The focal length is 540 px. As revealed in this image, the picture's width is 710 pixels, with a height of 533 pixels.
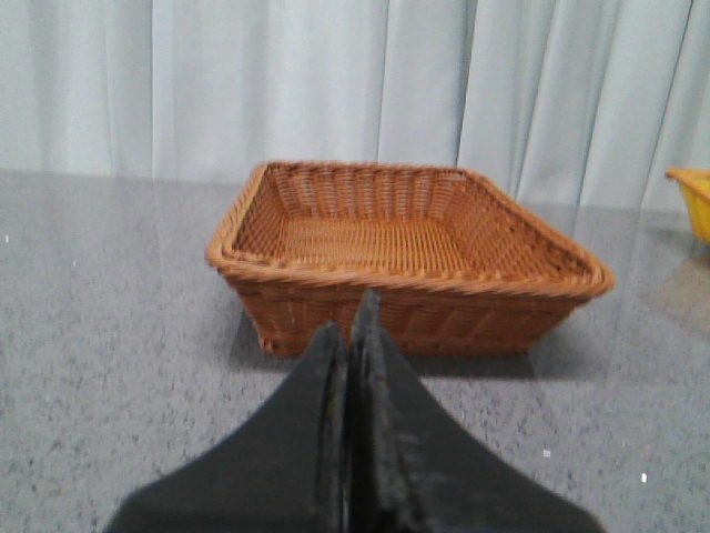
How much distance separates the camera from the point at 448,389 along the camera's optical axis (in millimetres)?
314

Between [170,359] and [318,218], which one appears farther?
[318,218]

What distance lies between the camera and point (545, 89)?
755 mm

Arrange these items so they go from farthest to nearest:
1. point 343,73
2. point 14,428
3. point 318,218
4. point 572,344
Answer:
1. point 343,73
2. point 318,218
3. point 572,344
4. point 14,428

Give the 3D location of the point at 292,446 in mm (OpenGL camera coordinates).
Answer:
(-8, -26, -70)

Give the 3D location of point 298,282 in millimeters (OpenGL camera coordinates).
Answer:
(-30, -22, -287)

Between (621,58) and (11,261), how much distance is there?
759 mm

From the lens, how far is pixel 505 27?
72.2cm

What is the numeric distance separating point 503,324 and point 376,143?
48.8cm

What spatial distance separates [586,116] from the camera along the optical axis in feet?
2.578

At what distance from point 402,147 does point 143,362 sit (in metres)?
0.531

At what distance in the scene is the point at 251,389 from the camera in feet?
0.990

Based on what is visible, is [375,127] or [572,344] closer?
[572,344]

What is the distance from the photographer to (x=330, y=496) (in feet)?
0.220

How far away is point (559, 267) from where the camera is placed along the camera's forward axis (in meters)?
0.368

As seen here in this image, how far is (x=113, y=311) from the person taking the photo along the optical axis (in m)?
0.381

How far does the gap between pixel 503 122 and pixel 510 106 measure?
2.4 cm

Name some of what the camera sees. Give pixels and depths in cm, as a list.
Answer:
- brown wicker basket (411, 279): 29.4 cm
